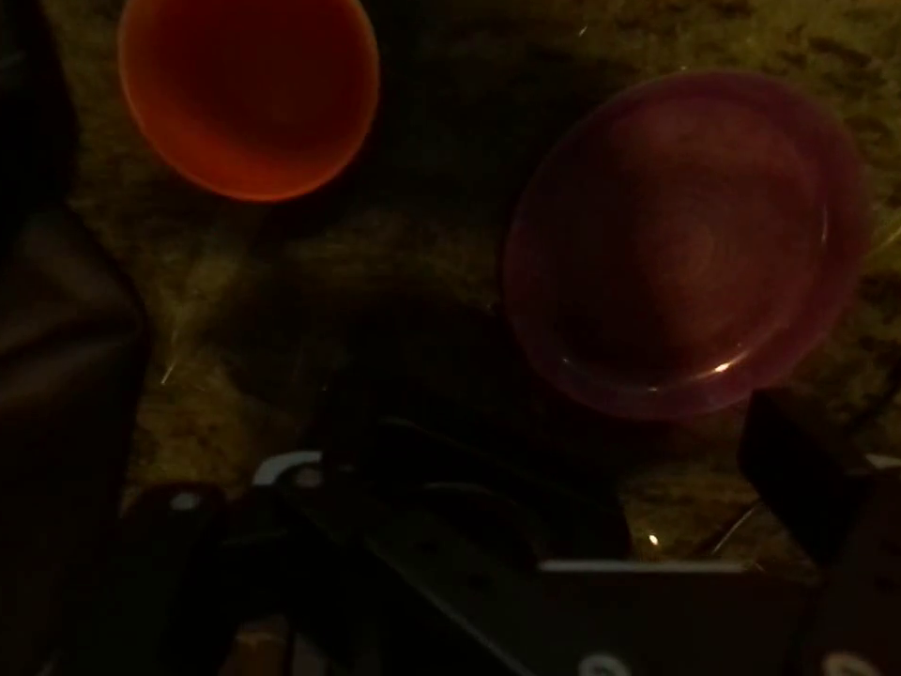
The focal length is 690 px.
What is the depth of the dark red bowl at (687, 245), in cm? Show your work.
Physical span: about 18.9 cm
Edge pixels: (584, 403), (788, 86)
Apparent span = sqrt((788 - 584)^2 + (403 - 86)^2) = 377 px
Distance = focal length * physical span / apparent span = 690 * 18.9 / 377 = 34.6 cm
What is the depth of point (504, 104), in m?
0.336
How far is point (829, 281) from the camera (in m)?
0.376
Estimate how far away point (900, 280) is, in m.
0.390
